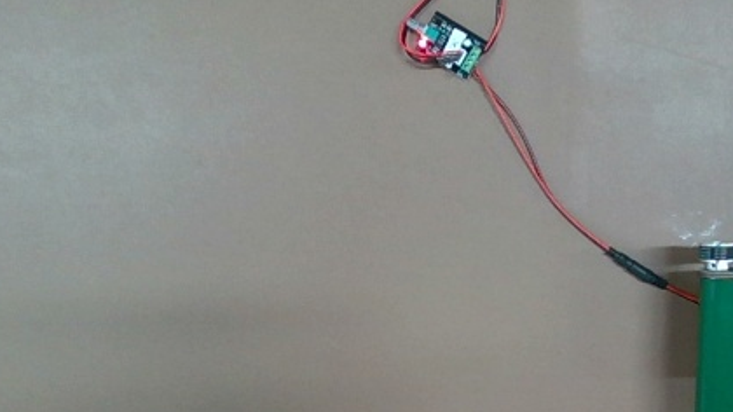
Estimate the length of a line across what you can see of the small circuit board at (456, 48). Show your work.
True size ~ 4.9 cm
Endpoints: (425, 29), (477, 61)
Size in pixels = sqrt((477 - 425)**2 + (61 - 29)**2) = 61 px
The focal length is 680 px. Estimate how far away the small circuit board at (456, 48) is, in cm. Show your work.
Distance from the camera = focal length * true size / size in pixels = 680 * 4.9 / 61 = 54.6 cm
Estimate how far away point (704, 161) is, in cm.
57.4
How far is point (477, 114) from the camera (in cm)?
56.9
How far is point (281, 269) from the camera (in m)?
0.593
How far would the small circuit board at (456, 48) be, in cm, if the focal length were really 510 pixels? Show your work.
Distance from the camera = focal length * true size / size in pixels = 510 * 4.9 / 61 = 41.0 cm
